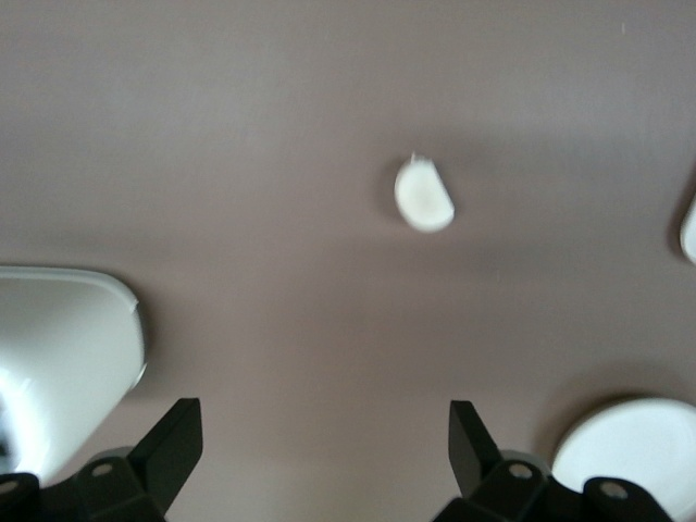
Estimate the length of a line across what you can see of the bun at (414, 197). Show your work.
True span ~ 4.6 cm
Edges: (396, 207), (443, 183)
Span in the image = sqrt((443 - 396)**2 + (207 - 183)**2) = 53 px
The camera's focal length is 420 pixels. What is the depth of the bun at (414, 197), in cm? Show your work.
Depth = focal length * true span / span in the image = 420 * 4.6 / 53 = 36.5 cm
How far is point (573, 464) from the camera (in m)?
0.513
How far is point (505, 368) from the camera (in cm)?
47.3
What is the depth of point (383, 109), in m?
0.386
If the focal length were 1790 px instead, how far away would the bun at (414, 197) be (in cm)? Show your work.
Depth = focal length * true span / span in the image = 1790 * 4.6 / 53 = 155.4 cm
